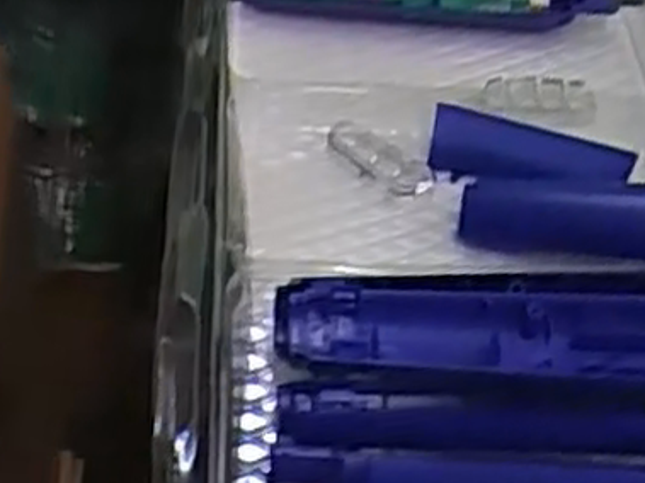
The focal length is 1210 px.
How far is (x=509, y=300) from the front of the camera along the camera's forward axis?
1.363 feet

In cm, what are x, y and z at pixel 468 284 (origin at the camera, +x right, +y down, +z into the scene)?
(5.1, 1.5, 41.9)

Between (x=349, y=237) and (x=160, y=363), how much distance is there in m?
0.090

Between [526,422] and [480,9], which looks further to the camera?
[480,9]

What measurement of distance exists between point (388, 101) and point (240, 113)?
62mm

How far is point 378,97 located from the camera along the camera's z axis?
0.509 metres

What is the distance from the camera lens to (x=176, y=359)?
1.383ft

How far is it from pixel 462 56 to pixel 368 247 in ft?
0.422

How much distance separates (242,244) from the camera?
0.439 metres

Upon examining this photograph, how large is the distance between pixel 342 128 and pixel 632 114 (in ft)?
0.417

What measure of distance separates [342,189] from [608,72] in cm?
13.7

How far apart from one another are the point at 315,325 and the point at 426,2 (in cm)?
20.9

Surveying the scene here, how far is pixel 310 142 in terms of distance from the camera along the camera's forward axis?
0.494 metres

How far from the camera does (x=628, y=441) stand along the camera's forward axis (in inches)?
15.49

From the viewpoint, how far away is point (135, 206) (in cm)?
104.9

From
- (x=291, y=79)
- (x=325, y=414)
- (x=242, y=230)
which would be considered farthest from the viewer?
(x=291, y=79)

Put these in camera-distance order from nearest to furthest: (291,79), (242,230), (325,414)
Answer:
(325,414) < (242,230) < (291,79)

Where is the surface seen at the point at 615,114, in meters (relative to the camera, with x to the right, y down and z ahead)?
(0.125, -0.054, 0.523)

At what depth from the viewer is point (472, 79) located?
0.534m

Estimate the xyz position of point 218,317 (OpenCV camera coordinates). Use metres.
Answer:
(-0.036, 0.026, 0.419)

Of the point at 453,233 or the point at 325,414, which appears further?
the point at 453,233

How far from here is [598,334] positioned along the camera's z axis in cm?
41.7

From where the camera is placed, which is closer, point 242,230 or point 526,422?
point 526,422
